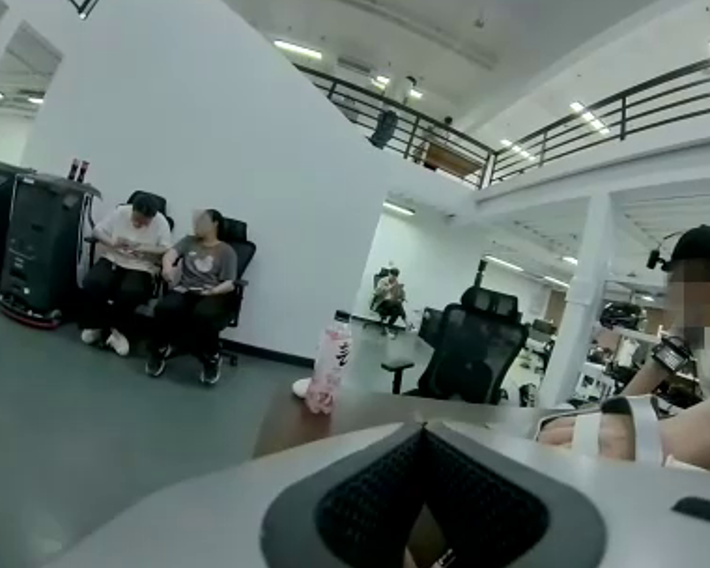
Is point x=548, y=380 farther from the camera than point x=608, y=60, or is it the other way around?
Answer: point x=608, y=60
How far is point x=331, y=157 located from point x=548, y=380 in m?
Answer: 2.77 m
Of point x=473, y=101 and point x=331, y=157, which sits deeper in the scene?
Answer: point x=473, y=101
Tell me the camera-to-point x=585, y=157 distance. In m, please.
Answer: 2.01 m
